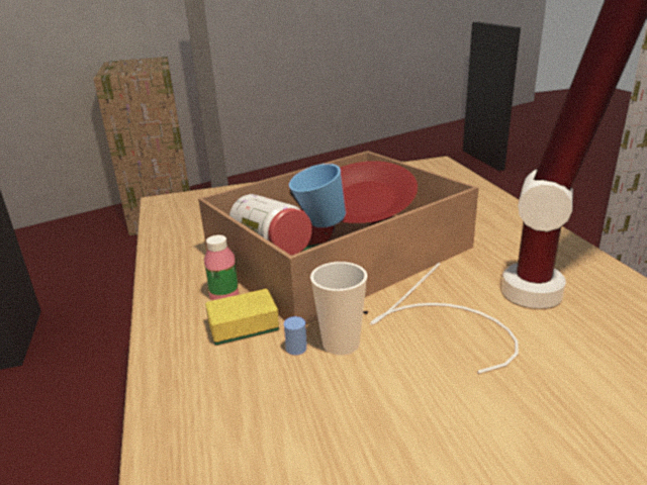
Estimate, in the real 3D scene, the distance from the sponge seen at (242, 316) to the cup seen at (322, 198).
a: 781 mm b: 237 mm c: 430 mm d: 1418 mm
-> b
What's the camera depth reading for the jar seen at (274, 221)?
a: 388 mm b: 179 mm c: 843 mm d: 1829 mm
-> c
Need depth of the sponge seen at (242, 316) from the camera.
a: 768 mm b: 1510 mm
-> a
Identify whichever of the spot at pixel (151, 245) and the spot at pixel (134, 402) lies farther from the camera.
a: the spot at pixel (151, 245) b: the spot at pixel (134, 402)
-> a
